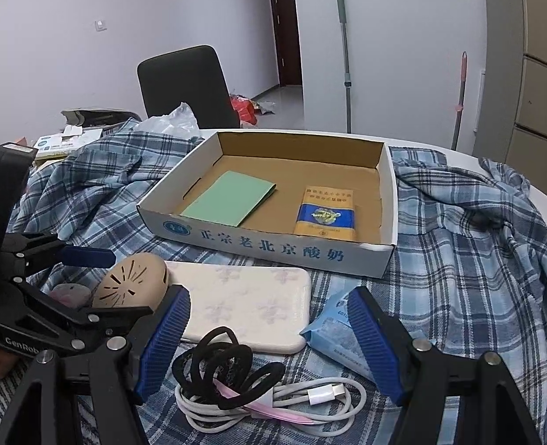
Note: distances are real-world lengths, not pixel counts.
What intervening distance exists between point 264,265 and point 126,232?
175 millimetres

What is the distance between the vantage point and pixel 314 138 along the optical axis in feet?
1.107

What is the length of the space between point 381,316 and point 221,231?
161 mm

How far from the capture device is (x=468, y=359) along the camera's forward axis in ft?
0.211

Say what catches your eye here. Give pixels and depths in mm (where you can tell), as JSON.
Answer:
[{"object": "coiled cable", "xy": [272, 401]}, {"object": "cardboard box", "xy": [280, 250], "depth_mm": 218}]

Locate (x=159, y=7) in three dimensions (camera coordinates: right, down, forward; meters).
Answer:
(-0.915, -1.748, 1.530)

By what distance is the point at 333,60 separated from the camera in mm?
1138

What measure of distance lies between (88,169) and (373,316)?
1.413ft

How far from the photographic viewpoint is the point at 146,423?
0.127 m

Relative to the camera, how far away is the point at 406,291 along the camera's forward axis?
0.198 m

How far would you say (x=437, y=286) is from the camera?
0.187m

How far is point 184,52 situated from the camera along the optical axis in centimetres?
88.5

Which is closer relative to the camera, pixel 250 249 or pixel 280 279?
pixel 280 279

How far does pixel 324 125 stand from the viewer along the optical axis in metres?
1.392

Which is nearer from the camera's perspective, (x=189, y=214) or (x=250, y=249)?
(x=250, y=249)

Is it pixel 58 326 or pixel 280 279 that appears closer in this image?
pixel 58 326

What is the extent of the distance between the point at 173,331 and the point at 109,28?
208.1cm

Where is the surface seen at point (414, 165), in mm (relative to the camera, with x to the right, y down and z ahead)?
(198, -79, 336)
